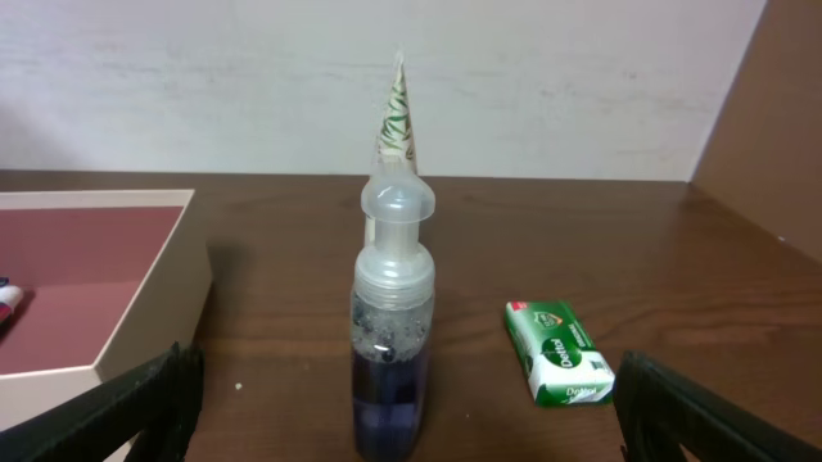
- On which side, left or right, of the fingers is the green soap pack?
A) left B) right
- B
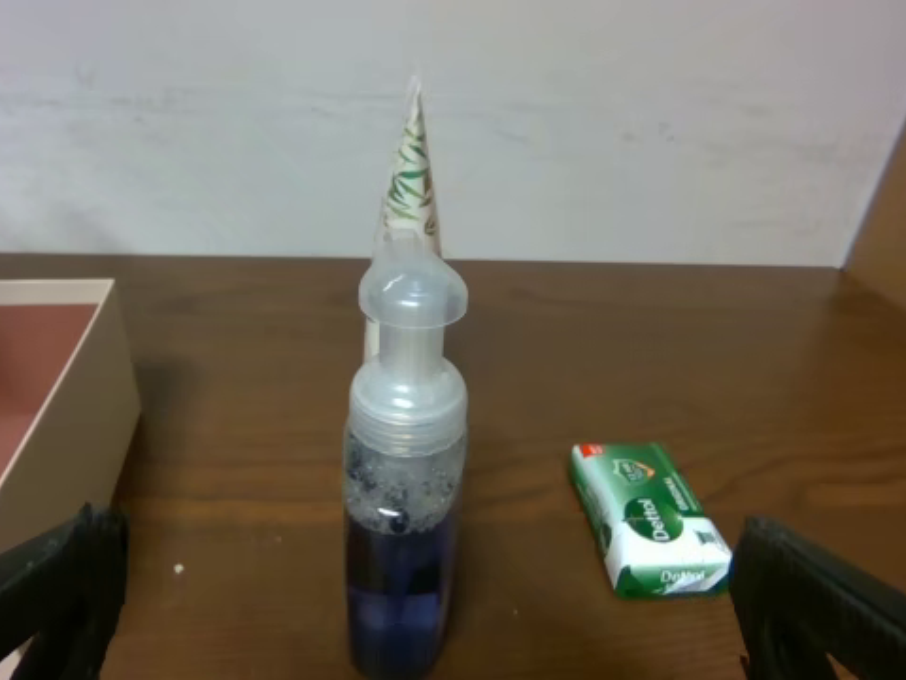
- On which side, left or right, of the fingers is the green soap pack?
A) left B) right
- B
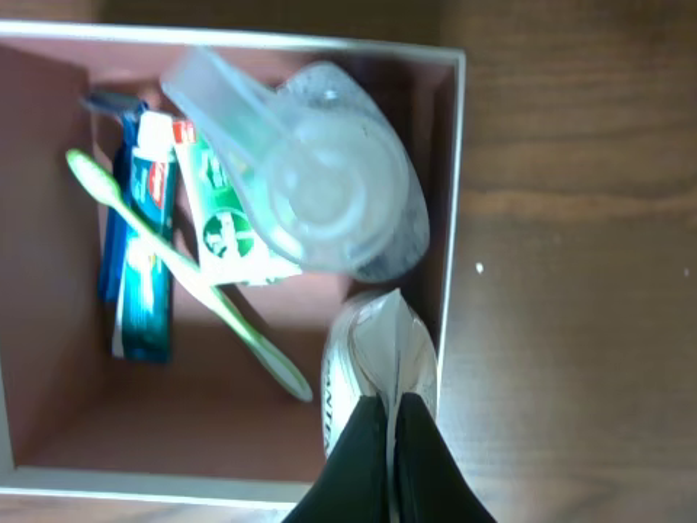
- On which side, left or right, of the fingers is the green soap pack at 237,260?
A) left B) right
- A
